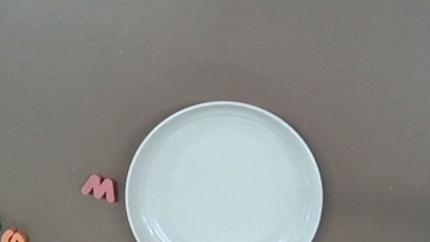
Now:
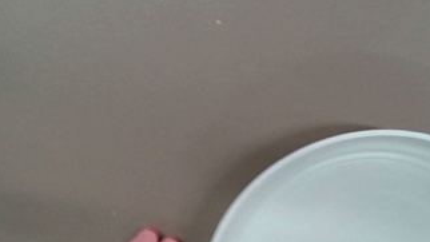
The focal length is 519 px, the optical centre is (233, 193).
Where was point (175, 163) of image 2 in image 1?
[106, 133]
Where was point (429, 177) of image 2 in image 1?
[250, 127]
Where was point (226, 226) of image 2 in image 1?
[135, 165]
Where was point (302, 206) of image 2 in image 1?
[180, 151]
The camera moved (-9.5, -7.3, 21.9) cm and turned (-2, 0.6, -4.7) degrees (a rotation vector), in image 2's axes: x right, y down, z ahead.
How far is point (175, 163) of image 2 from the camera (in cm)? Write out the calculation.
Same point in image 1: (106, 133)
Lens distortion: small
Without the rotation = (106, 133) rotated by (2, -0.6, 4.7) degrees = (106, 104)
Parallax in x = 106 - 175 = -69 px
Pixels from centre = 106 - 233 = -127 px
Depth = (focal length · move right - pixels from centre · move ahead) / parallax = (519 · (-9.5) - (-127) · 21.9) / (-69) = (-4930.5 - (-2781.3)) / (-69) = -2149.2 / (-69) = 31.1 cm
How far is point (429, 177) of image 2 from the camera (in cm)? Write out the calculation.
Same point in image 1: (250, 127)
Lens distortion: small
Without the rotation = (250, 127) rotated by (2, -0.6, 4.7) degrees = (251, 110)
Parallax in x = 251 - 429 = -178 px
Pixels from centre = 251 - 233 = 18 px
Depth = (focal length · move right - pixels from centre · move ahead) / parallax = (519 · (-9.5) - 18 · 21.9) / (-178) = (-4930.5 - 394.2) / (-178) = -5324.7 / (-178) = 29.9 cm
